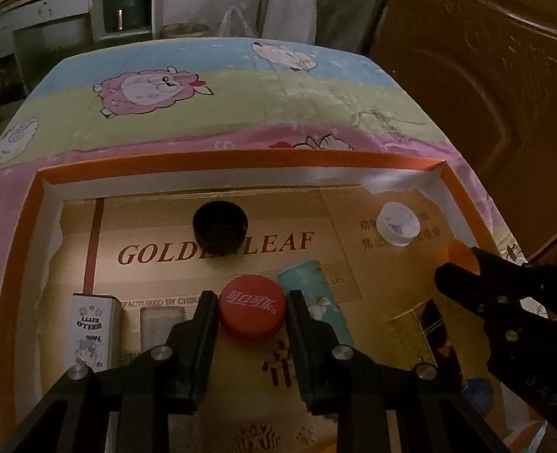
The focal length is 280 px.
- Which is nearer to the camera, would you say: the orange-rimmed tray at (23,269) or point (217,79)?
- The nearer one is the orange-rimmed tray at (23,269).
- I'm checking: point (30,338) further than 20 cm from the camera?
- No
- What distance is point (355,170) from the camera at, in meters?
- Close to 0.190 m.
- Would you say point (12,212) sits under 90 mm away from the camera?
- No
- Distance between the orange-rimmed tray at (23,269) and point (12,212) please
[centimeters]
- 7.3 cm
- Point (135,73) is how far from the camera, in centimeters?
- 26.3 cm or so.
